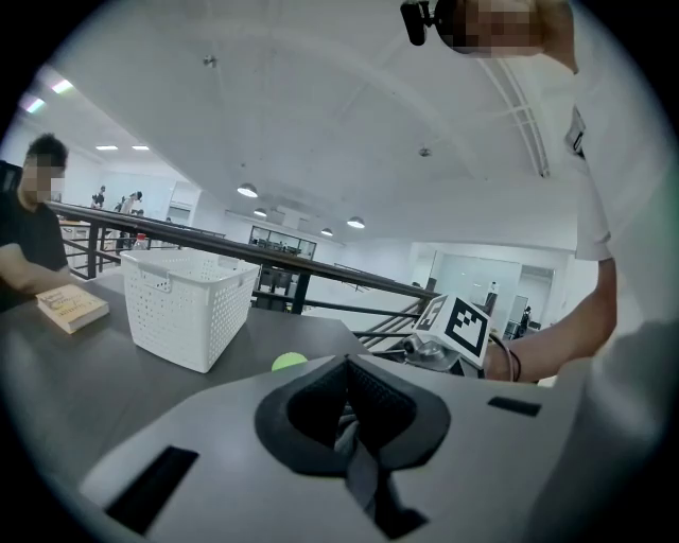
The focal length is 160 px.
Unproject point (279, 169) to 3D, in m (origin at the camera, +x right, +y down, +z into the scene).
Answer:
(-1.669, -2.846, 3.755)

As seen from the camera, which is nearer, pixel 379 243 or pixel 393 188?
pixel 393 188

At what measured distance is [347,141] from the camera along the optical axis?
2.621 meters

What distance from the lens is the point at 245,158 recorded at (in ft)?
10.893

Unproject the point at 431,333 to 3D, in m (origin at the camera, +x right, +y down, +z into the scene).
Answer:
(0.097, 0.065, 0.152)

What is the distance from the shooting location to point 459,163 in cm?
221.4

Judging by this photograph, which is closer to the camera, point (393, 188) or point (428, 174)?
point (428, 174)

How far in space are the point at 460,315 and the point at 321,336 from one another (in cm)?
54.1

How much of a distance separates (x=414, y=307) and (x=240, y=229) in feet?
22.714

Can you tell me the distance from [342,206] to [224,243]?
16.915 feet

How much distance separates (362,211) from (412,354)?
5632 millimetres

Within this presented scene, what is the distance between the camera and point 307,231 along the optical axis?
6.301 metres

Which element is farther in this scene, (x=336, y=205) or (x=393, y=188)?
(x=336, y=205)

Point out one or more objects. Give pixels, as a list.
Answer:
- garment [350, 440]

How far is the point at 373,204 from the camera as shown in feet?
15.560

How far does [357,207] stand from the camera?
5.180m

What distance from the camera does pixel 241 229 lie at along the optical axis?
6007 mm

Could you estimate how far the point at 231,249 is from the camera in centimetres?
67.9
